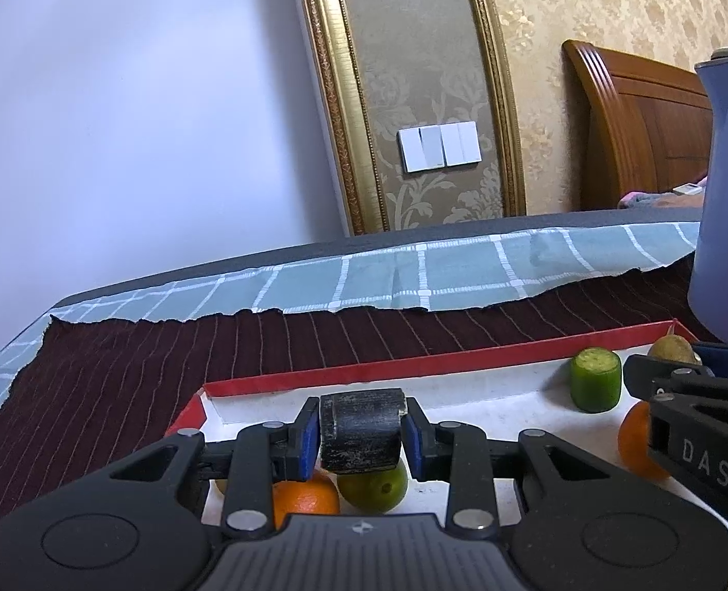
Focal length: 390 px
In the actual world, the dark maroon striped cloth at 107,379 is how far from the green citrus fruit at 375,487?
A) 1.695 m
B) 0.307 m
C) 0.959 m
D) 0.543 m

B

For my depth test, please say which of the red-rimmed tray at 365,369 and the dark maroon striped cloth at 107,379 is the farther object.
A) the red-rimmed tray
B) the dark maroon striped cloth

B

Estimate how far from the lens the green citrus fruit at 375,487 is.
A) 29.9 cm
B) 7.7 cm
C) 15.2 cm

C

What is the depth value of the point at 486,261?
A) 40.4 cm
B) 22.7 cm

A

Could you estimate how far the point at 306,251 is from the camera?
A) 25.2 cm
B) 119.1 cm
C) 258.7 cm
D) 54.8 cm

D

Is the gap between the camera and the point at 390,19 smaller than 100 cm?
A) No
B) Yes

B

